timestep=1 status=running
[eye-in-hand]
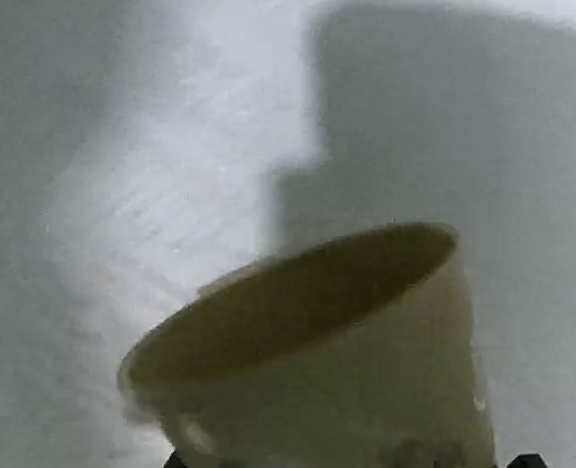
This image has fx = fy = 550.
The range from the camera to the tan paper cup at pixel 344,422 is 72 millimeters.
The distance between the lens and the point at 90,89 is 133 millimeters.
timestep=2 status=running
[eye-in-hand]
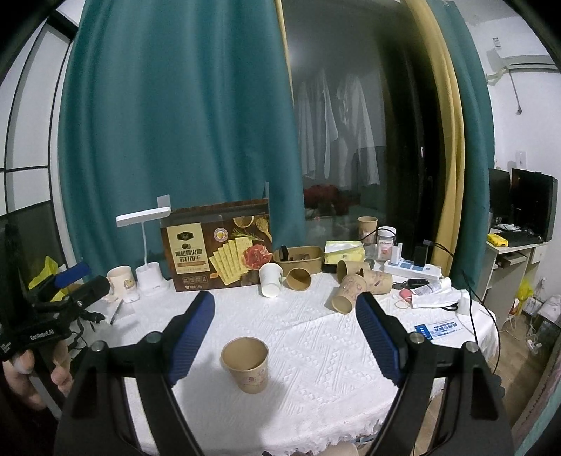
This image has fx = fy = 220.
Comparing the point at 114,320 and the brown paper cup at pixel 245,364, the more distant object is the point at 114,320.
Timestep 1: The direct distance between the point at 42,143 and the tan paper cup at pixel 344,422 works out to 103 millimeters.
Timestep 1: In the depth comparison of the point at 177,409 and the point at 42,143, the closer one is the point at 177,409.
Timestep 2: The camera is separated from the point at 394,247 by 611 millimeters.
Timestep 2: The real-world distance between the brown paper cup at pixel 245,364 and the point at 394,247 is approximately 539 millimeters.
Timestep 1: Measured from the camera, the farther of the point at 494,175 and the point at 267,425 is the point at 494,175.
